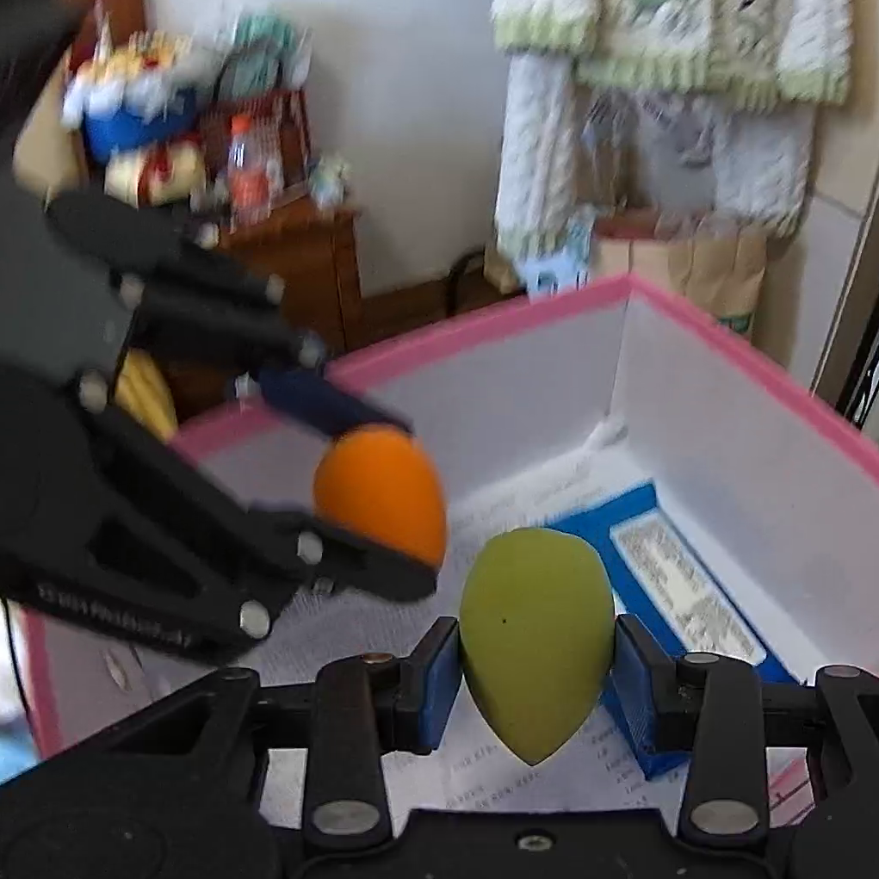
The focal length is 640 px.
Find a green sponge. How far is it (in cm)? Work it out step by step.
Pixel: (535, 600)
Opposite edges: (536, 529), (536, 764)
Size in the image = 764 - 529 = 235 px
Physical size: about 5.6 cm
Depth = focal length * physical size / size in the image = 640 * 5.6 / 235 = 15.3 cm
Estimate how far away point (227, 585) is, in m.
0.117
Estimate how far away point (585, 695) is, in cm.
14.1
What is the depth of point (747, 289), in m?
1.033
